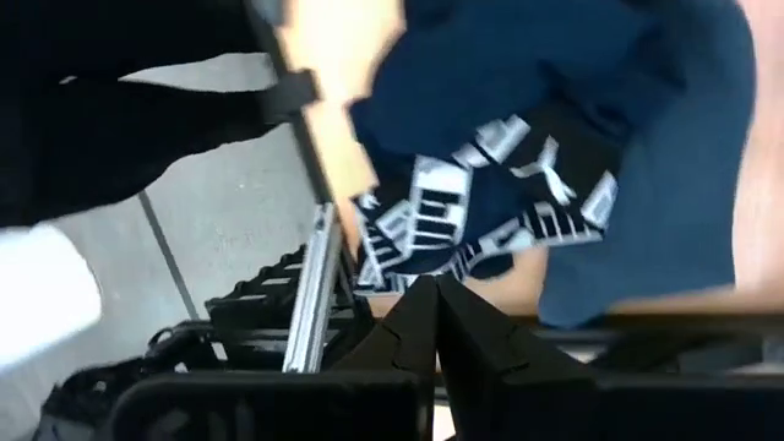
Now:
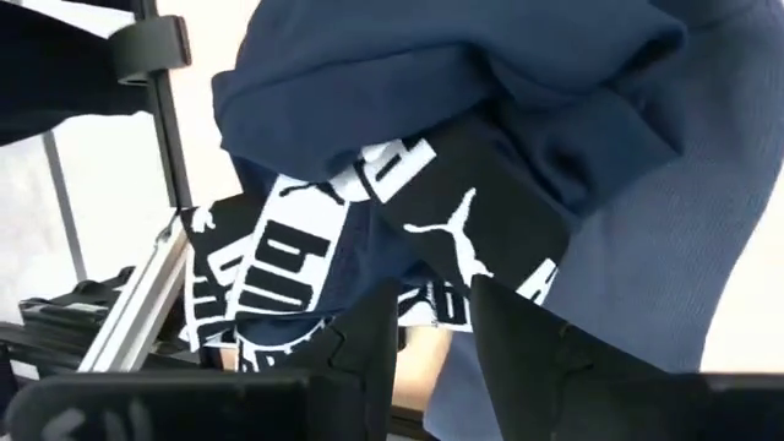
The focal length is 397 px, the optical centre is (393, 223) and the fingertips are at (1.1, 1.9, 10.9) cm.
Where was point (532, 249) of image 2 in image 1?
[595, 171]
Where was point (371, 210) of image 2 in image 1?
[490, 169]
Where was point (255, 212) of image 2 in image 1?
[405, 187]
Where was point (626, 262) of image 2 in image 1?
[668, 165]
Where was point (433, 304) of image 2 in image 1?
[530, 230]
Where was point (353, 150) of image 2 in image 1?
[465, 130]
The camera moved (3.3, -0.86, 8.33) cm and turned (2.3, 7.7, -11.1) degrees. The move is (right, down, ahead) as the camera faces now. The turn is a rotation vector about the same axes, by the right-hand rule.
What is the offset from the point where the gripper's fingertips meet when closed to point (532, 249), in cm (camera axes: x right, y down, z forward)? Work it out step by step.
In image 1: (595, 171)
Lens distortion: small
Corrected for the turn = (595, 171) rotated by (-2.3, -7.7, 11.1) degrees = (536, 222)
Disparity in y = 222 - 249 = -27 px
Pixels from centre = 222 - 223 = -1 px
Depth = (focal length × move down - pixels from centre × move ahead) / disparity = (397 × (-0.86) - (-1) × 8.33) / (-27) = (-341.42 - (-8.33)) / (-27) = -333.09 / (-27) = 12.3 cm
Right of the camera = (x - centre x) × depth / focal length = (532 - 393) × 12.3 / 397 = 4.3 cm
Down from the camera = (y - centre y) × depth / focal length = (249 - 223) × 12.3 / 397 = 0.8 cm
Offset = (right, down, depth) - fingertips = (4.3, 0.8, 12.3) - (1.1, 1.9, 10.9) = (3.2, -1.1, 1.4) cm
If I closed now, would that point be between the fingertips? no
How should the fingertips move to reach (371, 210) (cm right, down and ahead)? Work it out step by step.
In image 1: (490, 169)
Lens distortion: small
Corrected for the turn = (490, 169) rotated by (-2.3, -7.7, 11.1) degrees = (442, 200)
Disparity in x = 442 - 371 = 71 px
Pixels from centre = 442 - 393 = 49 px
Depth = (focal length × move right - pixels from centre × move ahead) / disparity = (397 × 3.3 - 49 × 8.33) / 71 = (1310.1 - 408.17) / 71 = 901.93 / 71 = 12.7 cm
Right of the camera = (x - centre x) × depth / focal length = (371 - 393) × 12.7 / 397 = -0.7 cm
Down from the camera = (y - centre y) × depth / focal length = (210 - 223) × 12.7 / 397 = -0.4 cm
Offset = (right, down, depth) - fingertips = (-0.7, -0.4, 12.7) - (1.1, 1.9, 10.9) = (-1.8, -2.3, 1.8) cm
If I closed now, would that point be between the fingertips? no
